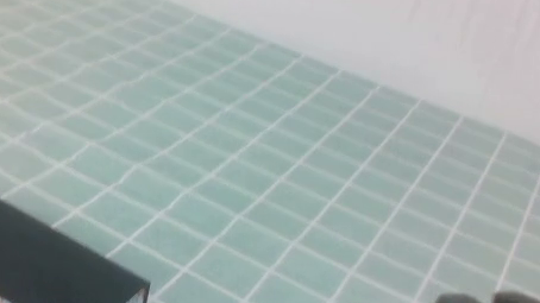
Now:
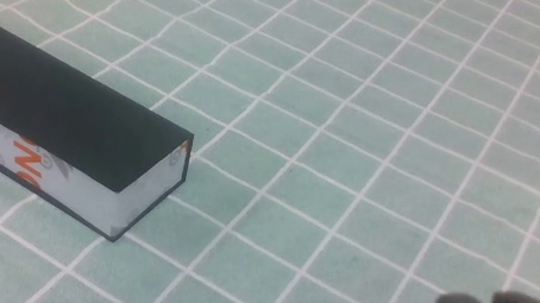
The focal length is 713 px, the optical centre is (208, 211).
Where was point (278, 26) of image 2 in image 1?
[232, 171]
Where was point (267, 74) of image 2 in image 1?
[220, 217]
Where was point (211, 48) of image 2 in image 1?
[168, 193]
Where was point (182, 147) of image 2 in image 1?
[139, 295]
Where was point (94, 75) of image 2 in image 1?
[57, 222]
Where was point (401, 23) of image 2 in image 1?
[343, 166]
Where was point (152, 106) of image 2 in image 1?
[112, 251]
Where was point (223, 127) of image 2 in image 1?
[178, 270]
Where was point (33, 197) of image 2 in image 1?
out of view
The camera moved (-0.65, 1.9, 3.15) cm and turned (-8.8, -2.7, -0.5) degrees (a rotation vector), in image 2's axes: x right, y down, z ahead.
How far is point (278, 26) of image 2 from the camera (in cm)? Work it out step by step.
Match in image 1: (232, 171)
Lens distortion: small
With the camera's turn undone = (232, 171) rotated by (8.8, 2.7, 0.5) degrees = (267, 59)
Parallax in y = 59 − 26 = 33 px
Pixels from centre = 59 − 211 = -152 px
Depth = (focal length × move down − pixels from centre × move ahead) / parallax = (713 × 1.9 − (-152) × 3.15) / 33 = (1354.7 − (-478.8)) / 33 = 1833.5 / 33 = 55.6 cm
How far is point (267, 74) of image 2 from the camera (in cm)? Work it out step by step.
Match in image 1: (220, 217)
Lens distortion: small
With the camera's turn undone = (220, 217) rotated by (8.8, 2.7, 0.5) degrees = (254, 107)
Parallax in y = 107 − 74 = 33 px
Pixels from centre = 107 − 211 = -104 px
Depth = (focal length × move down − pixels from centre × move ahead) / parallax = (713 × 1.9 − (-104) × 3.15) / 33 = (1354.7 − (-327.6)) / 33 = 1682.3 / 33 = 51.0 cm
